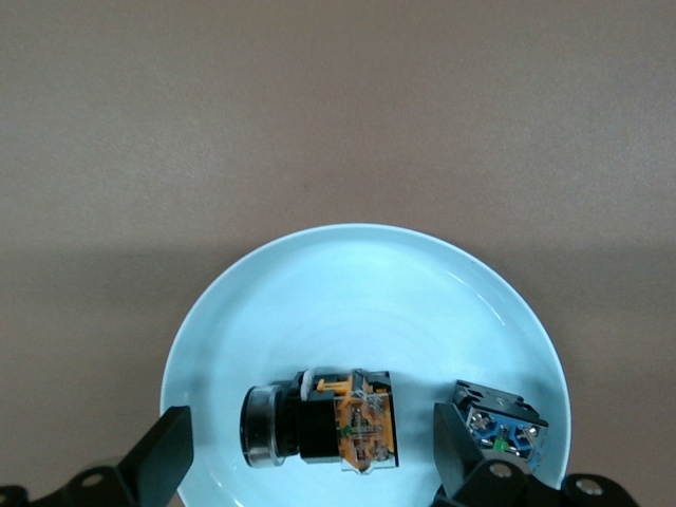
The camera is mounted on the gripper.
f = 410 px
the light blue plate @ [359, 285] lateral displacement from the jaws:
Right: 0.02 m
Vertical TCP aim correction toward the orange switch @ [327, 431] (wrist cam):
Down
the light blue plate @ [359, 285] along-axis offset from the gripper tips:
0.03 m
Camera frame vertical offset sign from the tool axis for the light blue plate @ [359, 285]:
Up
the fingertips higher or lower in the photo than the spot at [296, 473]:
Higher
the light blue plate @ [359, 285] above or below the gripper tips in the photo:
Above
